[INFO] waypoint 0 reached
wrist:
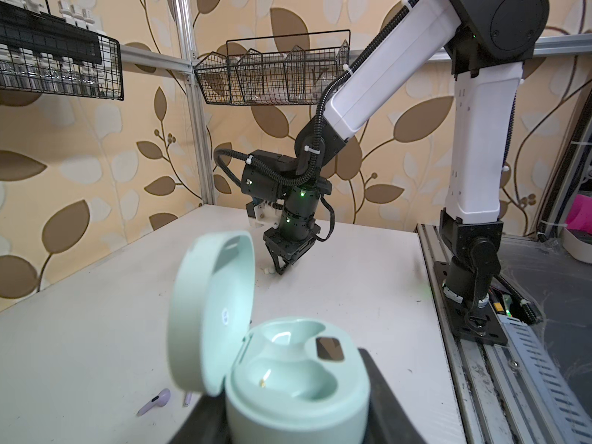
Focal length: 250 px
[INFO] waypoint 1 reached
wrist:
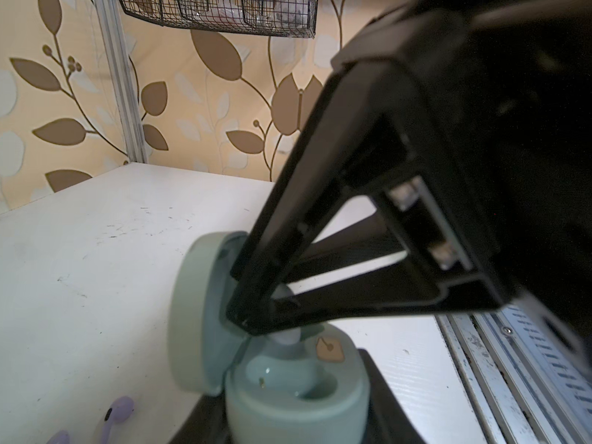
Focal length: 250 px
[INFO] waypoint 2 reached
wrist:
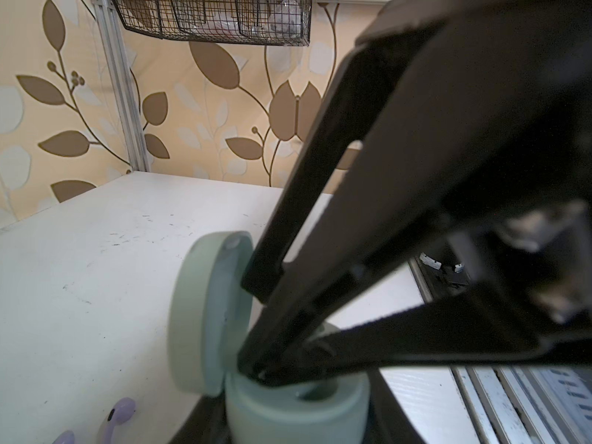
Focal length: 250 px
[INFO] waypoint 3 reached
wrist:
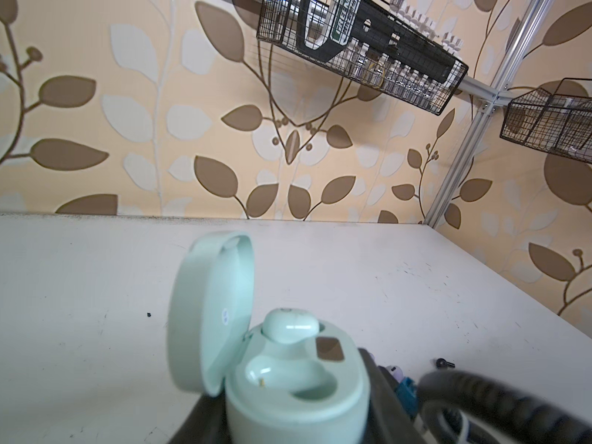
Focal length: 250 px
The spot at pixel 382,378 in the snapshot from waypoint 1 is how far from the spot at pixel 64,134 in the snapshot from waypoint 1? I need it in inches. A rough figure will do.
They're about 29 inches apart.
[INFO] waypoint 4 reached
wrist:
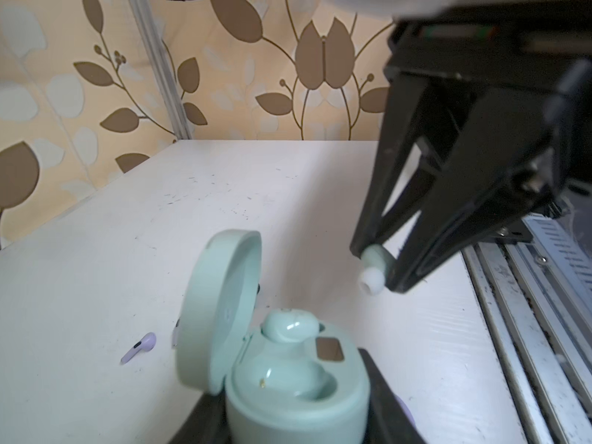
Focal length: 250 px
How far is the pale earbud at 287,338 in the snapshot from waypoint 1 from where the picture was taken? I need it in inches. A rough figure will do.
That's 3 inches.
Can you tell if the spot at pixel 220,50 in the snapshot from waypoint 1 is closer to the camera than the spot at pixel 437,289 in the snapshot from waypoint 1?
Nope
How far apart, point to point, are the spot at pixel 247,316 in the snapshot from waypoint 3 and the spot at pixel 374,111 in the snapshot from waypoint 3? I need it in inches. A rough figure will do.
They're about 26 inches apart.
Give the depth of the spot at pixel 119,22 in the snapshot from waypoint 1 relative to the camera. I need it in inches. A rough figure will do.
Maybe 24 inches.
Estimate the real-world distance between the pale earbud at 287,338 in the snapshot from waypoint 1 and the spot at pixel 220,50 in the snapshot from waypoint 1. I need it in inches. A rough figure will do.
Roughly 28 inches.
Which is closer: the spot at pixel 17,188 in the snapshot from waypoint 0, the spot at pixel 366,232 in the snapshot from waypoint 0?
The spot at pixel 17,188 in the snapshot from waypoint 0, by the look of it.
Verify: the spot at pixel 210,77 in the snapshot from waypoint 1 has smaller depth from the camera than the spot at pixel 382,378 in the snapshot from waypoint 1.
Nope
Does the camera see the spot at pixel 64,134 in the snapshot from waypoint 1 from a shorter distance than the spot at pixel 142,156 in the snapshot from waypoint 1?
Yep
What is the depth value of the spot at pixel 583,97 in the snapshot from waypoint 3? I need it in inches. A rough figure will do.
Around 23 inches.
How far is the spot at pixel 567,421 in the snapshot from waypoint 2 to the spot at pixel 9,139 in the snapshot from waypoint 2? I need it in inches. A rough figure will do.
The distance is about 34 inches.
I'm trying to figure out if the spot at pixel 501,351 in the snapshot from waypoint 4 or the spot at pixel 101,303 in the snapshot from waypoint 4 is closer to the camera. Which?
The spot at pixel 501,351 in the snapshot from waypoint 4 is closer to the camera.
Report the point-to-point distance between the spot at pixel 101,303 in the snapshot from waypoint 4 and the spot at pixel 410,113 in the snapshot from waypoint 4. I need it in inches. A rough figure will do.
Roughly 15 inches in a straight line.
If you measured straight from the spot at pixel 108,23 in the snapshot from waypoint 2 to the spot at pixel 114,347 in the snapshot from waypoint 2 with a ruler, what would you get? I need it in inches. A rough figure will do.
Roughly 28 inches.
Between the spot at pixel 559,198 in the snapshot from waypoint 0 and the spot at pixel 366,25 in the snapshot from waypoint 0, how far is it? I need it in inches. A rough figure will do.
It's about 24 inches.
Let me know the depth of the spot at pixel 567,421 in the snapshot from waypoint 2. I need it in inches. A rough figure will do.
Roughly 9 inches from the viewpoint.
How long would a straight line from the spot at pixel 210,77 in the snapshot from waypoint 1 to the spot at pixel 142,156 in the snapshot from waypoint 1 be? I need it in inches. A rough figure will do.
approx 12 inches
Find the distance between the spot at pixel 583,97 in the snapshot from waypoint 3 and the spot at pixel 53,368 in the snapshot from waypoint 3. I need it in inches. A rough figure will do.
About 42 inches apart.
